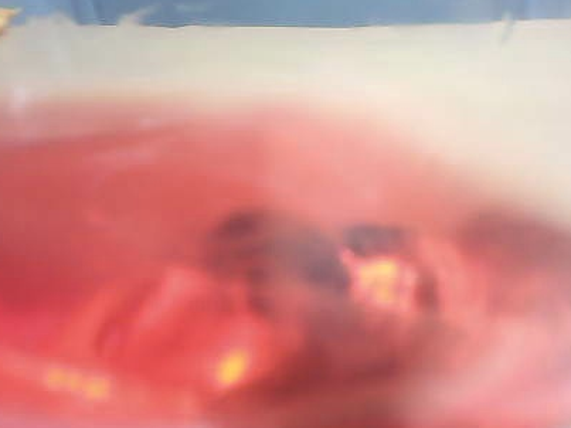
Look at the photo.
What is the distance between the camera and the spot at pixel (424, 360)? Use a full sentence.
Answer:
By my estimate, the spot at pixel (424, 360) is 22.1 cm from the camera.
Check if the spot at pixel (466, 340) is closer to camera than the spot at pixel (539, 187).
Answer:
Yes
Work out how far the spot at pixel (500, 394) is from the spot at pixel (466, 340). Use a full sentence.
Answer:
The distance separating the spot at pixel (500, 394) and the spot at pixel (466, 340) is roughly 2.3 cm.
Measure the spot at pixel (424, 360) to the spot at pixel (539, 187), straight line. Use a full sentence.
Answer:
Measured point to point, the spot at pixel (424, 360) and the spot at pixel (539, 187) are 13.2 cm apart.
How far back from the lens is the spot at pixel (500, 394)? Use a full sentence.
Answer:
The distance from the camera to the spot at pixel (500, 394) comes out to 21.0 cm.
